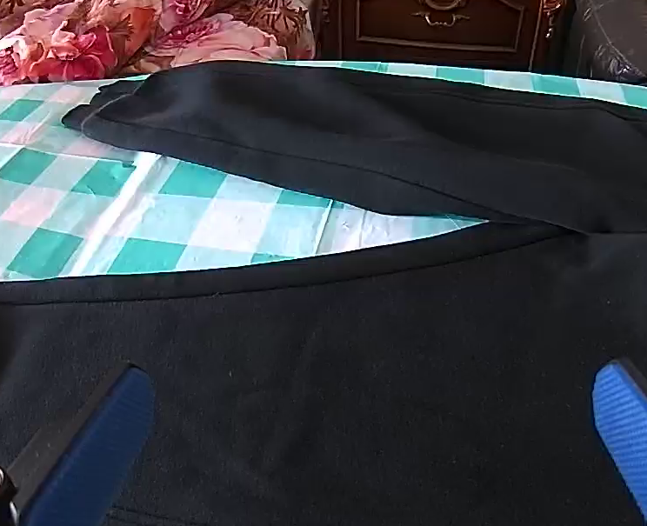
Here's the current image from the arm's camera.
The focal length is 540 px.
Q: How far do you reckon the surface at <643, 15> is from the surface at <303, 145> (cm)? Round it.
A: Somewhere around 70 cm.
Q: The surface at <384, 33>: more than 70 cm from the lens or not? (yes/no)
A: yes
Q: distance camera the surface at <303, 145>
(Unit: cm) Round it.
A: Close to 47 cm.
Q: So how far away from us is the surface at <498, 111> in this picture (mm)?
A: The depth is 511 mm.
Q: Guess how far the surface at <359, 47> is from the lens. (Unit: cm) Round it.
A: Maybe 116 cm.
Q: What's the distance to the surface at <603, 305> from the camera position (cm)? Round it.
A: Maybe 33 cm.
